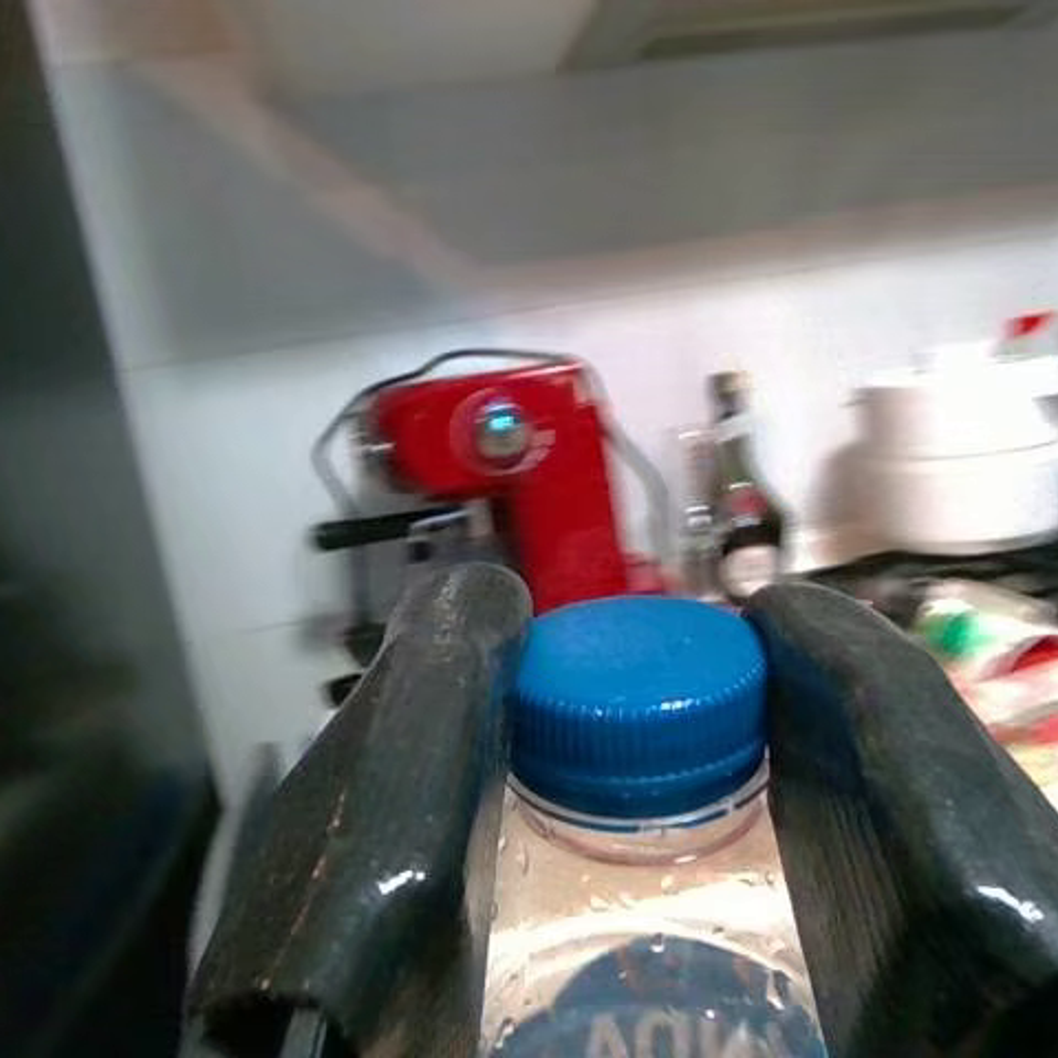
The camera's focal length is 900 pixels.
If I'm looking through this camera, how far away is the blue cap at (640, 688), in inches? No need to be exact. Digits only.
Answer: 3
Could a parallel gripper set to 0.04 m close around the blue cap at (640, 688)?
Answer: yep
